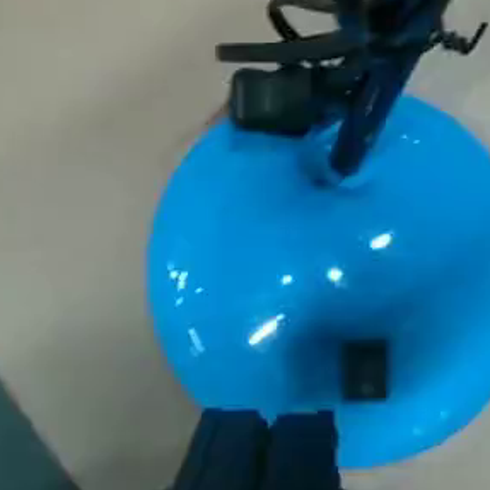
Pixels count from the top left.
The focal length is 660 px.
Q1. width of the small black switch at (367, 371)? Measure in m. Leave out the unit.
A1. 0.014

